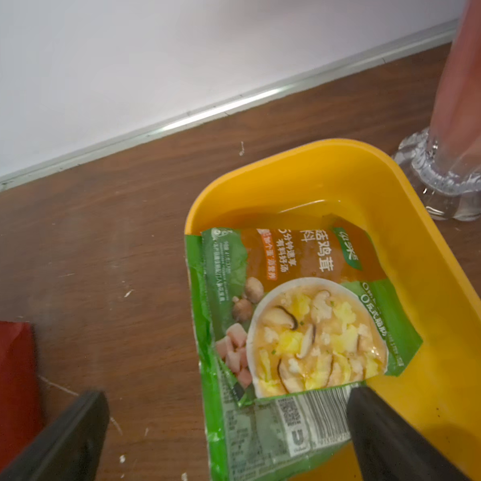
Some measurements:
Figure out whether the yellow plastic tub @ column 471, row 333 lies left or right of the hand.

It's right for the yellow plastic tub @ column 471, row 333.

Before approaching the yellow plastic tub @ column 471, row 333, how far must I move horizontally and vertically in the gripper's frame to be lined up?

To center the yellow plastic tub @ column 471, row 333 on the tool axis, the gripper moves 150 millimetres right and 27 millimetres down.

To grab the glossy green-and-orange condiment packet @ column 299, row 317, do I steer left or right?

I'm going with right.

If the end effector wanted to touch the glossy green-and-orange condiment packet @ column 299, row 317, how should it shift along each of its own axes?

You'd move 56 millimetres right, 34 millimetres down and 77 millimetres forward.

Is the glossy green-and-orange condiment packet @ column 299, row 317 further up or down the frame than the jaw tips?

The glossy green-and-orange condiment packet @ column 299, row 317 is further up in the frame.

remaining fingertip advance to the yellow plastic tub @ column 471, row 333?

Around 57 millimetres forward.

